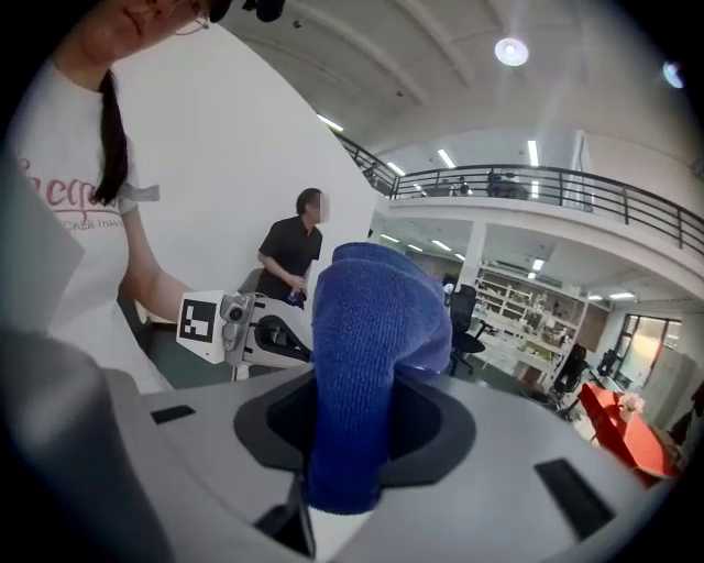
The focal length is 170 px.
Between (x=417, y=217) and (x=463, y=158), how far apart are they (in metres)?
3.829

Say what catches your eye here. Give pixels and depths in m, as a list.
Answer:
- blue cloth [374, 352]: 0.076 m

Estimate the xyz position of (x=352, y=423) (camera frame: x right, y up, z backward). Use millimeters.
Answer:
(-1, -76, -73)

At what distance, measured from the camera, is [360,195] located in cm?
208.2

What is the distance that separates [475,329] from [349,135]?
7.610 metres

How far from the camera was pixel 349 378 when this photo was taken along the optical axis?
0.075 m

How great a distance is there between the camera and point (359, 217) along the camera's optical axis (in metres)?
2.180

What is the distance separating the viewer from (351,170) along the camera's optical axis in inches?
74.71

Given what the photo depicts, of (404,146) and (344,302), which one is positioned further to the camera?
(404,146)

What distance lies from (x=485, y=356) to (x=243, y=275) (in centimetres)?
387.7

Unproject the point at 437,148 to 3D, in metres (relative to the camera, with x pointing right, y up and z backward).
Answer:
(2.898, 4.710, -4.571)

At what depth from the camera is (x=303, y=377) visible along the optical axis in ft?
0.261

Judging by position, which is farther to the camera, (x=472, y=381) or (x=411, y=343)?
(x=472, y=381)

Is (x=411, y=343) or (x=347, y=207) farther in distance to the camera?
(x=347, y=207)

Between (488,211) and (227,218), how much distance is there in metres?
3.909

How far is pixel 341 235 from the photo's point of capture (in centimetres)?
209.6

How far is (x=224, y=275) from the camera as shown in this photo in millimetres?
1380

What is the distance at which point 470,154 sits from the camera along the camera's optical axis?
4163 millimetres
